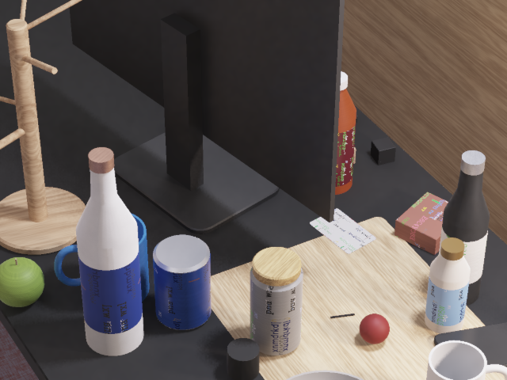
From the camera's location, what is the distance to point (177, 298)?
76.12 inches

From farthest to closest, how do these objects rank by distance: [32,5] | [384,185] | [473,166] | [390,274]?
[32,5], [384,185], [390,274], [473,166]

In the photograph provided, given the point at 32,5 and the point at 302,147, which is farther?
the point at 32,5

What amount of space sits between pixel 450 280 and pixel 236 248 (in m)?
0.338

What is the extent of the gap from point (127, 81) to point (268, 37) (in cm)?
38.6

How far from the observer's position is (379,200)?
7.170 ft

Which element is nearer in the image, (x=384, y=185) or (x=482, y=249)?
(x=482, y=249)

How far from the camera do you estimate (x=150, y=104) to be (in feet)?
7.771

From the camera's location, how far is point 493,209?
7.774 feet

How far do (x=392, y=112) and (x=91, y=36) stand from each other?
0.568m

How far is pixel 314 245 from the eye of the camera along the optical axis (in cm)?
210.7

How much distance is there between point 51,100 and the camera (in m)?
2.378

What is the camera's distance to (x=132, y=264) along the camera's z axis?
1.860 m

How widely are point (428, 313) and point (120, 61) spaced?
0.616 m

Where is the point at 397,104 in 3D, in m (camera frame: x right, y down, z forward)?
(0.243, -0.145, 2.526)

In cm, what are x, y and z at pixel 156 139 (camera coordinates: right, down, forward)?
(-14.8, -7.7, 228.1)

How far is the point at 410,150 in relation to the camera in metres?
2.537
